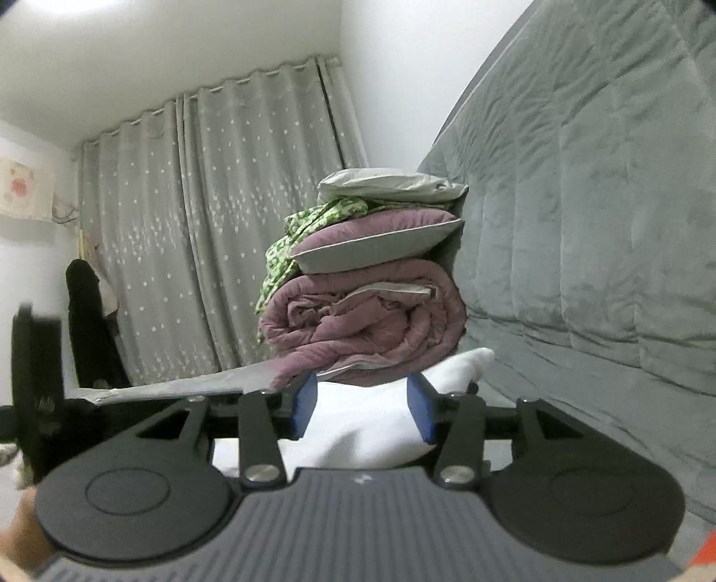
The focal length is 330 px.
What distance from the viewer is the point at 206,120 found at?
7.189 ft

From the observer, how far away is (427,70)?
1.014 metres

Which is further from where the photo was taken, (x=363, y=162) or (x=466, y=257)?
(x=363, y=162)

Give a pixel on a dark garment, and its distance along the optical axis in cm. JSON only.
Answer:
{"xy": [90, 323], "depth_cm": 198.2}

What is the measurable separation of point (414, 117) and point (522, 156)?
94.3 cm

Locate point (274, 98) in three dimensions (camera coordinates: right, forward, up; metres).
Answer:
(-0.701, 2.284, 1.594)

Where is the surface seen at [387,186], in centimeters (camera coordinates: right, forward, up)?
(6.8, 83.0, 28.5)

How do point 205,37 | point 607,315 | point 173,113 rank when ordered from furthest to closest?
1. point 173,113
2. point 205,37
3. point 607,315

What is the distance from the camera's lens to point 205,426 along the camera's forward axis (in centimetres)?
7.2

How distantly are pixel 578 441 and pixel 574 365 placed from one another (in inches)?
15.58

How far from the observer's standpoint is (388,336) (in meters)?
0.810

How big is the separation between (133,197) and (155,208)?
0.885 feet

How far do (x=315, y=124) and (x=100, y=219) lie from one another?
1.986 metres

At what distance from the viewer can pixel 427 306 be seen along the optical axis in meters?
0.831

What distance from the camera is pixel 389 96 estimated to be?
1510 millimetres

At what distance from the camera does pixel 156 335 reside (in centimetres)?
220.9

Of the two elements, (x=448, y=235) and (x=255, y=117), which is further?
(x=255, y=117)

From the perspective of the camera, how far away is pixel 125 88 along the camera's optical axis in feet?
5.623
